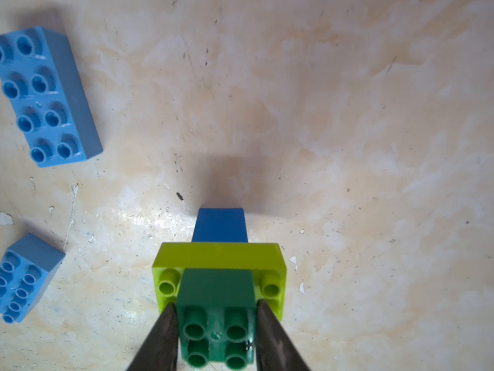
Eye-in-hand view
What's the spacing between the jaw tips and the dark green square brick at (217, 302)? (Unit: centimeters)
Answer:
1.5 cm
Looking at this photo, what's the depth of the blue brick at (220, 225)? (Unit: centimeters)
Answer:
13.9 cm
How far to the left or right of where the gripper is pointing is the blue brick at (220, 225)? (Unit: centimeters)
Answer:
Right by 0.2 cm
